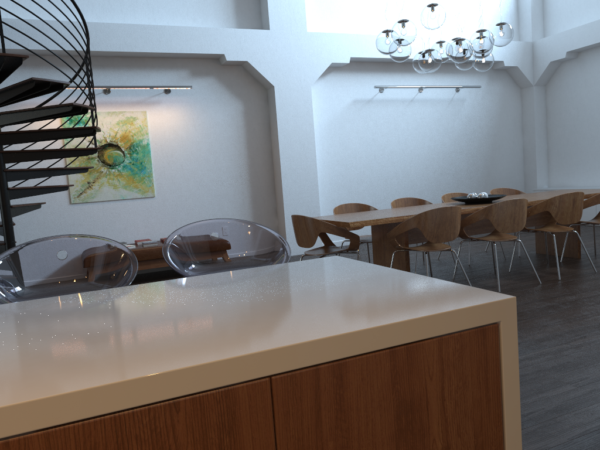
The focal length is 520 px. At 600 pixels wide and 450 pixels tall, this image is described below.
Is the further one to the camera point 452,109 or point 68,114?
point 452,109

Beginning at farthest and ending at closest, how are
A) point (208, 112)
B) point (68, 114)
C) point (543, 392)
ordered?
point (208, 112)
point (68, 114)
point (543, 392)

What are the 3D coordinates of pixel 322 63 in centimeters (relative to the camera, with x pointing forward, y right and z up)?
(796, 35, 247)

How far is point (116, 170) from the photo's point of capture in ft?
23.4

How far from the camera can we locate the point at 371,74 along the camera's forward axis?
28.4 ft

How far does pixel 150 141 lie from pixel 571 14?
7.59 meters

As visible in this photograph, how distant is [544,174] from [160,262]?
7.41 metres

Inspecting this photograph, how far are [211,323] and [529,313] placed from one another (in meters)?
3.49

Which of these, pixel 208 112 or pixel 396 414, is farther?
pixel 208 112

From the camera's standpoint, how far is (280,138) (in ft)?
25.4

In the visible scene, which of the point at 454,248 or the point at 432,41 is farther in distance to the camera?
the point at 432,41

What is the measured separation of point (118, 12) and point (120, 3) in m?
0.13

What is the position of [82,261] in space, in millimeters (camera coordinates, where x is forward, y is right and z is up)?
(2092, -876, -147)

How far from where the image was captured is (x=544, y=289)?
185 inches

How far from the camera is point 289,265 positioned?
188cm

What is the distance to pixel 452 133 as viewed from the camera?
9.40 m

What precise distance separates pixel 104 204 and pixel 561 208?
560 centimetres

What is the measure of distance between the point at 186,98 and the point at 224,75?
0.68 metres

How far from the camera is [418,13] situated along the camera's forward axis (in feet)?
29.4

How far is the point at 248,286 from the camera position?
1569mm

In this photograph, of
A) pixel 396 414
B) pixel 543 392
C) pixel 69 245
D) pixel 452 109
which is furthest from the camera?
pixel 452 109

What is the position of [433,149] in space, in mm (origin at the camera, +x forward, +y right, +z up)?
(9240, 2370, 1339)

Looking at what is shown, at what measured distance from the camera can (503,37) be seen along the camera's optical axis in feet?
17.3
